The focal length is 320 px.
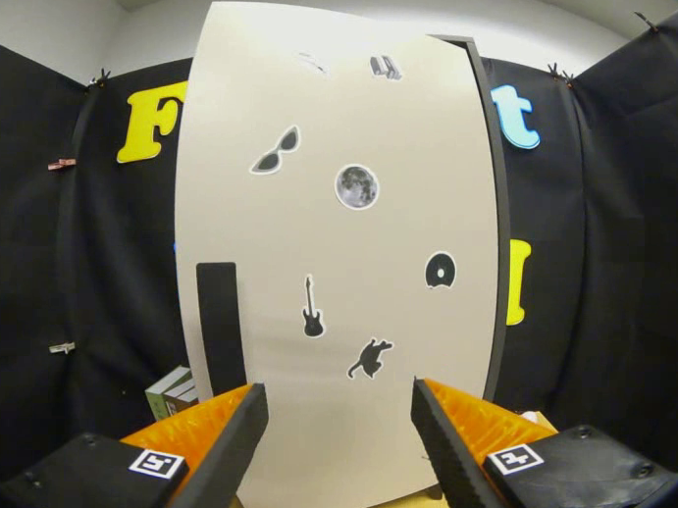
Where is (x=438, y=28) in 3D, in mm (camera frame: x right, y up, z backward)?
(358, 931, -843)

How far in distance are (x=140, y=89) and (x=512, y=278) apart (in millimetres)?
1382

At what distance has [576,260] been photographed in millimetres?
880

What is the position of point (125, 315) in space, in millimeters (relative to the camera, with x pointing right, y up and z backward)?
(-610, -202, -759)

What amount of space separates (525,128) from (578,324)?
31.13 inches

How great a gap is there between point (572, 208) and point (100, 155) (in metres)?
1.564

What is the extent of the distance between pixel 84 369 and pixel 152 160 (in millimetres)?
794

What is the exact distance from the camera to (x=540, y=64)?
851 mm

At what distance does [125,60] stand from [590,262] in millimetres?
1912

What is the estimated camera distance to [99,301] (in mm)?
760

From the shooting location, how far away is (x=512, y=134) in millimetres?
851

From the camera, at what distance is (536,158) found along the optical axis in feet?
2.824

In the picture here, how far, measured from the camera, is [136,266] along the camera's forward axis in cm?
76.5

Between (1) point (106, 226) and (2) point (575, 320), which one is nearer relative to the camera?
(1) point (106, 226)

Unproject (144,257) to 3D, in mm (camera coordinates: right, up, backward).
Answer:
(-530, -12, -766)

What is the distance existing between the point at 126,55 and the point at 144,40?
10.0 cm

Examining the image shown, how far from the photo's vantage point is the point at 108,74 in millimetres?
788

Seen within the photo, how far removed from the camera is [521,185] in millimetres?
866

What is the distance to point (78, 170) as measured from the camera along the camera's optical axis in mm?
773

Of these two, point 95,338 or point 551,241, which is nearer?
point 95,338
